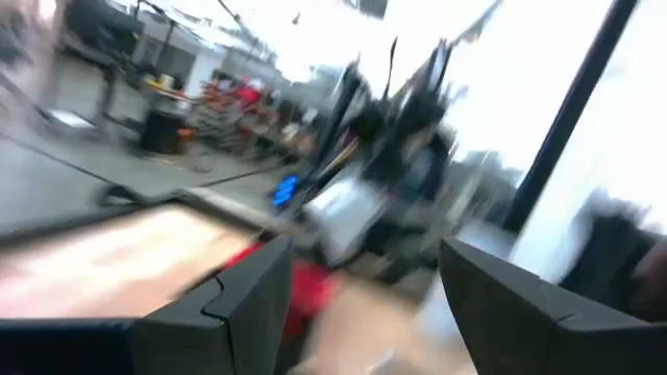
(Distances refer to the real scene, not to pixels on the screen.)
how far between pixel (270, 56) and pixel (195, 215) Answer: Best guess: 3186 millimetres.
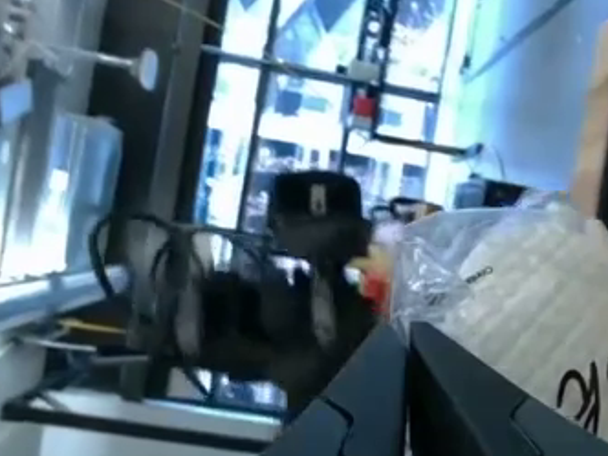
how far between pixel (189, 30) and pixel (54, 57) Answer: Best guess: 1094 millimetres.
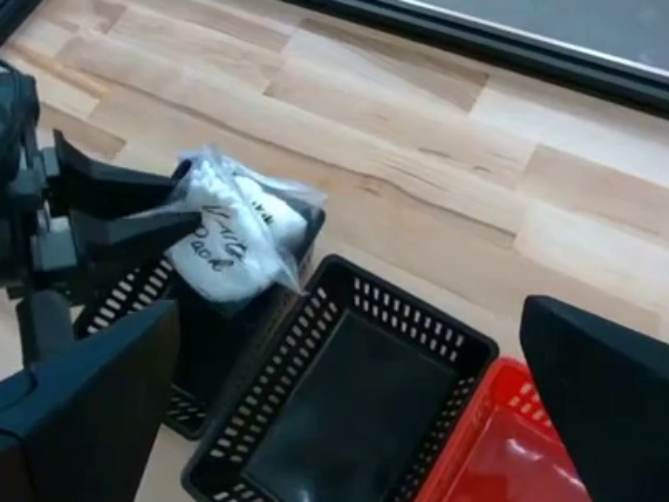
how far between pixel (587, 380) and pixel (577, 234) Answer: Best guess: 301 millimetres.
